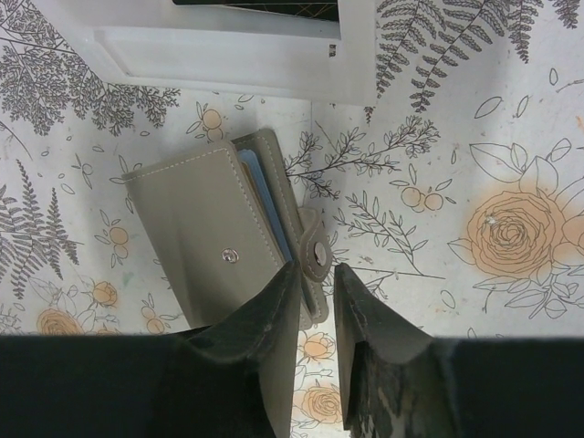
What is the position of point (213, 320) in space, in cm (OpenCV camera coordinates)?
(-4.2, 5.5, 21.4)

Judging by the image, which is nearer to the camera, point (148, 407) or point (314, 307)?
point (148, 407)

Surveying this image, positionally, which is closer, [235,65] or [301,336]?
[235,65]

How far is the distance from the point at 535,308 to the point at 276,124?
0.151 metres

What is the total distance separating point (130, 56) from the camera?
0.528 ft

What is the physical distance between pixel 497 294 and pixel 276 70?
0.141 m

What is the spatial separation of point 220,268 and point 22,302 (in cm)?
17.4

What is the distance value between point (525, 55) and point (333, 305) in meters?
0.144

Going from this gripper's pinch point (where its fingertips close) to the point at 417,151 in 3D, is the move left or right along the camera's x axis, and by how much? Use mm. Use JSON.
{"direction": "right", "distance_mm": 47}

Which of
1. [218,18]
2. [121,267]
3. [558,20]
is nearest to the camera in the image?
[558,20]

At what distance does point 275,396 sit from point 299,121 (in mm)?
134

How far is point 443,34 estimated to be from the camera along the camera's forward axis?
15.9 cm

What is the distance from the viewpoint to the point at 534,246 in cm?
16.9

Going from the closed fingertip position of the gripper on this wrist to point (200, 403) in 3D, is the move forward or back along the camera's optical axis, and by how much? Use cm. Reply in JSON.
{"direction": "back", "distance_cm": 10.5}

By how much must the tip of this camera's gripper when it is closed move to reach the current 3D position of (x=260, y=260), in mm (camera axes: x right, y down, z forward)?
(-24, 0, 40)

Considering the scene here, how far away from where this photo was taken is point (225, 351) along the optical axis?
69mm

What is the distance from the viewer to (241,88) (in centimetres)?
15.8

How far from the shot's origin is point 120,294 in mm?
252

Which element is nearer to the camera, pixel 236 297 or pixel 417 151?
pixel 417 151

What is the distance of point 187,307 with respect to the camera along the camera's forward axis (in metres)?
0.218

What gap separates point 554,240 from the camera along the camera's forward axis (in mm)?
166

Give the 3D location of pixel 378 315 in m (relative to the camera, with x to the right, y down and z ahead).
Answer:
(0.020, 0.023, 0.092)

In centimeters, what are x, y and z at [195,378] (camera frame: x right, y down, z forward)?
(-1.0, 1.7, 4.2)

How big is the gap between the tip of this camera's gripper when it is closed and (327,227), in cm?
5.2

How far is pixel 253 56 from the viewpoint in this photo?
0.471 feet

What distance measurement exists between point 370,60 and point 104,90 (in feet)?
0.506

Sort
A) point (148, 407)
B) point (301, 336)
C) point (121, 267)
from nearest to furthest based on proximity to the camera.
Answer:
1. point (148, 407)
2. point (301, 336)
3. point (121, 267)
